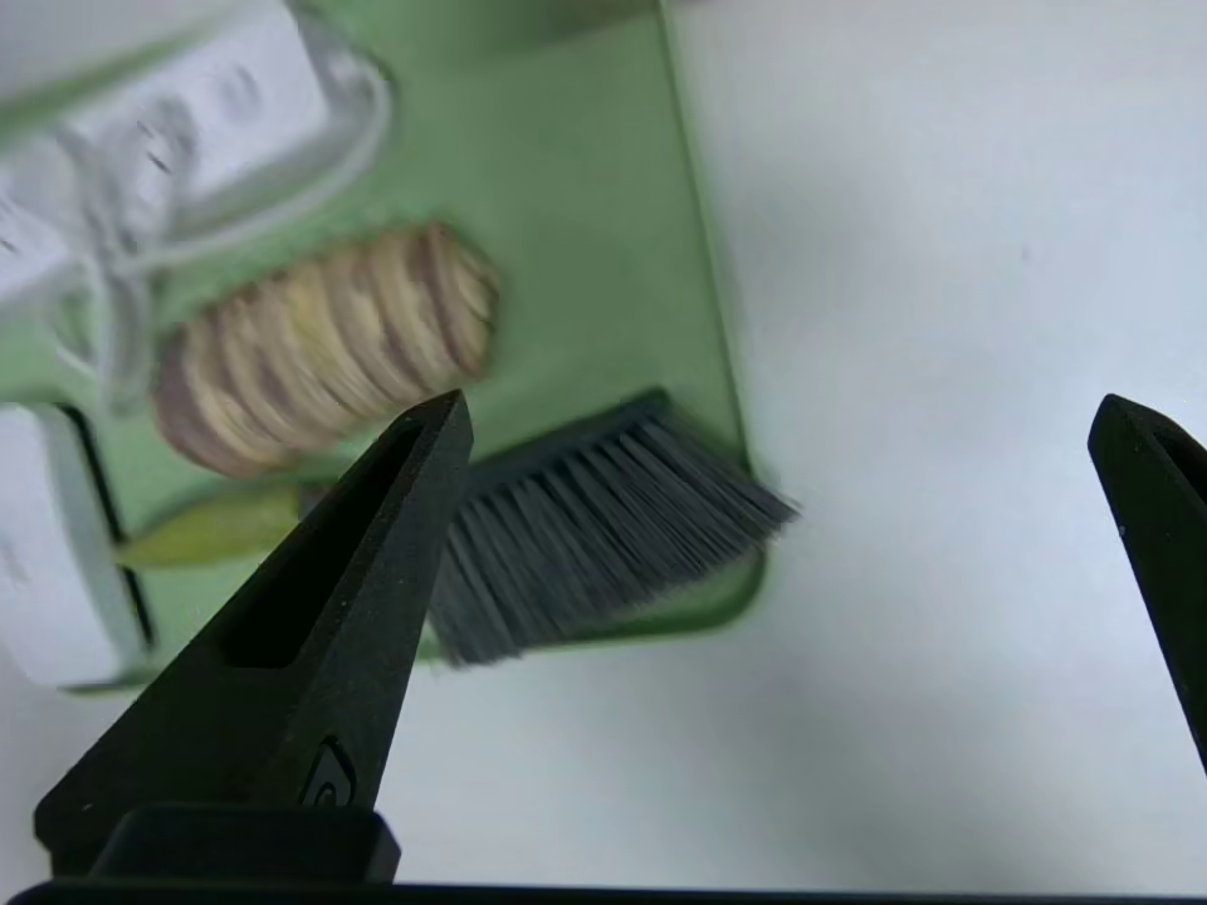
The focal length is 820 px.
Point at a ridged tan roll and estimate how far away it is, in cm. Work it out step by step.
Pixel: (351, 337)
Edge pixels: (289, 269), (359, 427)
Apparent span = sqrt((359 - 289)**2 + (427 - 269)**2) = 173 px
True span ~ 6.2 cm
Distance from the camera = focal length * true span / apparent span = 820 * 6.2 / 173 = 29.4 cm
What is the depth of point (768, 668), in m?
0.325
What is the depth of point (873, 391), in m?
0.295
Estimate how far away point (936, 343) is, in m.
0.287
